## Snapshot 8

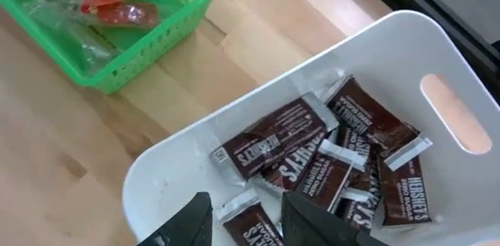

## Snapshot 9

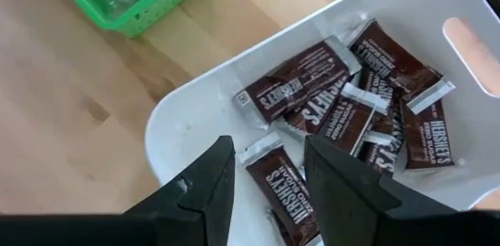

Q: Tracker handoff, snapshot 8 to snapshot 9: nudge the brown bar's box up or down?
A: Up.
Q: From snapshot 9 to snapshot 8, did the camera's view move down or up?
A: Up.
